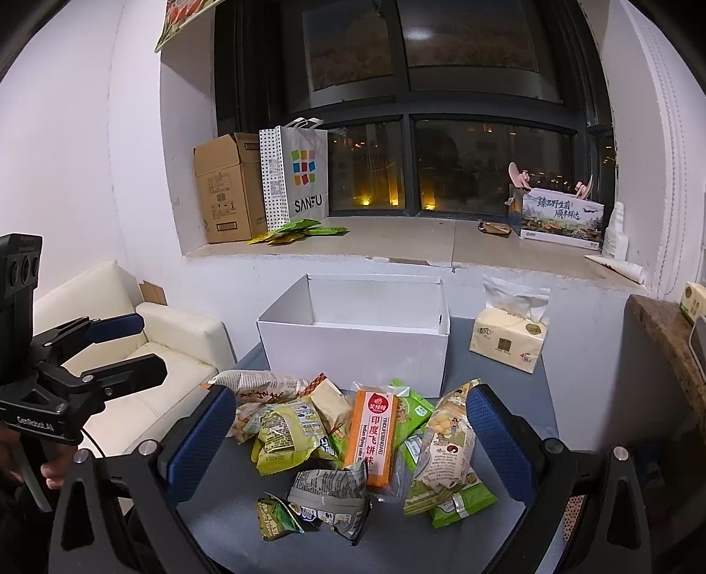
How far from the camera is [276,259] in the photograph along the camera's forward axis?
2.378 feet

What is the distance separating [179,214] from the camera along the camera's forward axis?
0.846m

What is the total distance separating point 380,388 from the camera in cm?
35.4

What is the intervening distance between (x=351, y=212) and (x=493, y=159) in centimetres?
63.6

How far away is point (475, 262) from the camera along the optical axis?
0.555 meters

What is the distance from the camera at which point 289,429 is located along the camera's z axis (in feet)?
0.876

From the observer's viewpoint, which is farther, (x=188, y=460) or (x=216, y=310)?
(x=216, y=310)

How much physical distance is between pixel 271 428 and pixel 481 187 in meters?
1.043

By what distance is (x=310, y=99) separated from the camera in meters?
1.095

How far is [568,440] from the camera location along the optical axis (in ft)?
1.933

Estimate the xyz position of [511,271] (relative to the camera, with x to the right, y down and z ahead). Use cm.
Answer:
(33.2, -3.7, 51.6)

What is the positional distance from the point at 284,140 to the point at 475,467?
101.7 cm

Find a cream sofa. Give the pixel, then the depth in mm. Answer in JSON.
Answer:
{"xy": [181, 371], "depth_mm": 857}

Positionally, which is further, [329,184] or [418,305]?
[329,184]

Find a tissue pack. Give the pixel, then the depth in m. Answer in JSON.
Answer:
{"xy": [511, 339], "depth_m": 0.406}

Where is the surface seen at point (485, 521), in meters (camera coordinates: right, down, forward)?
(0.147, 0.250, 0.194)

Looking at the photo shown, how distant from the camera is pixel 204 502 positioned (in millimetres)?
228

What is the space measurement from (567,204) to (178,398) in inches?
54.59

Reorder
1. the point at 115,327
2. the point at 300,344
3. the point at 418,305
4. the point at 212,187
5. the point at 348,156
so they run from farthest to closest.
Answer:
the point at 348,156, the point at 212,187, the point at 418,305, the point at 300,344, the point at 115,327
